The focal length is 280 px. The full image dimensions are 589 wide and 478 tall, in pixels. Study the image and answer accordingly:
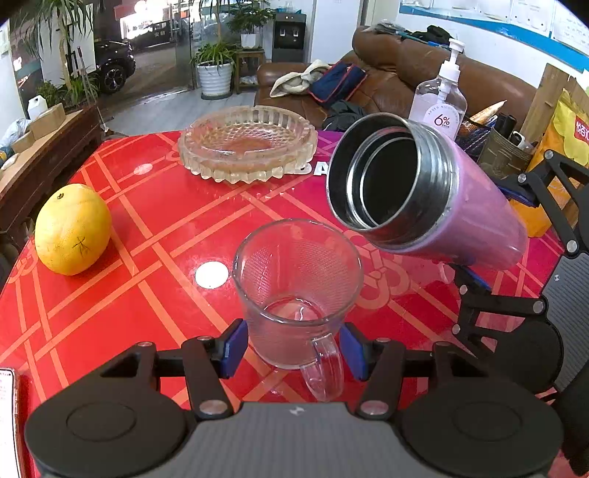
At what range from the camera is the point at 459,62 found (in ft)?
2.02

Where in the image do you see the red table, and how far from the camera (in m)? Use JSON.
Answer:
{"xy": [129, 257], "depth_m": 0.250}

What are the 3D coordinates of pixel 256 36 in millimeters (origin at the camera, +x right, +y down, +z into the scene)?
(-422, -2388, 2166)

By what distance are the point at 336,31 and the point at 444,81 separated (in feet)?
8.97

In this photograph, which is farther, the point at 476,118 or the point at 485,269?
the point at 476,118

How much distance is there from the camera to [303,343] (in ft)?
0.47

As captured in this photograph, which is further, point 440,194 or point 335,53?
point 335,53

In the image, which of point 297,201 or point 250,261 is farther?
point 297,201

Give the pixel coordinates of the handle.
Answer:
(324,368)

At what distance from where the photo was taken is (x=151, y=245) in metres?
0.26

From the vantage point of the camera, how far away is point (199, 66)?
2152 mm

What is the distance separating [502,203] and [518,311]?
6.9 cm

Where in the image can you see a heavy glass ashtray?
(249, 143)

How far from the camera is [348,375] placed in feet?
0.65

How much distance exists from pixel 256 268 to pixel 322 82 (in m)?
1.63

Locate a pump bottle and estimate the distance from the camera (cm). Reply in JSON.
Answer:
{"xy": [440, 99], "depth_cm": 28.3}

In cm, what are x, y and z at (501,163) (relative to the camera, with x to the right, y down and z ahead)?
(28.2, -13.5, 28.2)

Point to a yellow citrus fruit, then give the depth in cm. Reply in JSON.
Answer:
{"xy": [72, 230], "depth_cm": 18.7}

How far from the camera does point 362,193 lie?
0.15 metres

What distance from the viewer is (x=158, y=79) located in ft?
9.01

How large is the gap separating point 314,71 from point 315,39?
1292 mm

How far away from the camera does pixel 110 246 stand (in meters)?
0.26

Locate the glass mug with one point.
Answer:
(298, 291)
